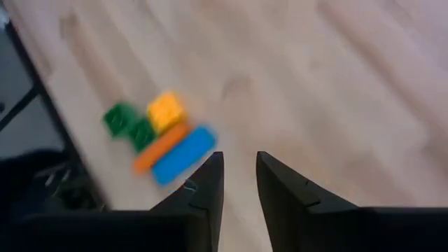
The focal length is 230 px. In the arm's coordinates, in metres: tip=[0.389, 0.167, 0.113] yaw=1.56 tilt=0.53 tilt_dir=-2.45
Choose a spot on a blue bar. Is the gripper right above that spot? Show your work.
Blue bar: at (181, 155)
Where the gripper would land: (277, 147)
Error right in the image ≈ -0.094 m
Error up in the image ≈ -0.009 m
Image right, in the arm's axes = (cos(yaw), sin(yaw)) = (cos(1.56), sin(1.56)) = (0.011, 1.000)
Image up, in the arm's axes = (-sin(yaw), cos(yaw)) = (-1.000, 0.011)
Move = error right * image right + error up * image up = -0.094 * (0.011, 1.000) + (-0.009) * (-1.000, 0.011) = (0.008, -0.094) m
Goal = tip + move = (0.389, 0.167) + (0.008, -0.094) = (0.397, 0.073) m
Length of the move = sqrt(0.008^2 + (-0.094)^2) = 0.094 m
Lined up (within 0.02 m)? 0.094 >= 0.02, so no
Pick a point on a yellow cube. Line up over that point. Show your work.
Yellow cube: at (166, 110)
Where the gripper would land: (277, 147)
Error right in the image ≈ -0.108 m
Error up in the image ≈ 0.037 m
Image right, in the arm's axes = (cos(yaw), sin(yaw)) = (cos(1.56), sin(1.56)) = (0.011, 1.000)
Image up, in the arm's axes = (-sin(yaw), cos(yaw)) = (-1.000, 0.011)
Move = error right * image right + error up * image up = -0.108 * (0.011, 1.000) + 0.037 * (-1.000, 0.011) = (-0.038, -0.108) m
Goal = tip + move = (0.389, 0.167) + (-0.038, -0.108) = (0.351, 0.059) m
Length of the move = sqrt((-0.038)^2 + (-0.108)^2) = 0.114 m
Already lined up (within 0.02 m)? 0.114 >= 0.02, so no
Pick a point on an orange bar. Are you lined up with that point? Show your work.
Orange bar: at (160, 148)
Where the gripper would land: (277, 147)
Error right in the image ≈ -0.114 m
Error up in the image ≈ -0.002 m
Image right, in the arm's axes = (cos(yaw), sin(yaw)) = (cos(1.56), sin(1.56)) = (0.011, 1.000)
Image up, in the arm's axes = (-sin(yaw), cos(yaw)) = (-1.000, 0.011)
Move = error right * image right + error up * image up = -0.114 * (0.011, 1.000) + (-0.002) * (-1.000, 0.011) = (0.001, -0.114) m
Goal = tip + move = (0.389, 0.167) + (0.001, -0.114) = (0.390, 0.053) m
Length of the move = sqrt(0.001^2 + (-0.114)^2) = 0.114 m
Lined up (within 0.02 m)? 0.114 >= 0.02, so no
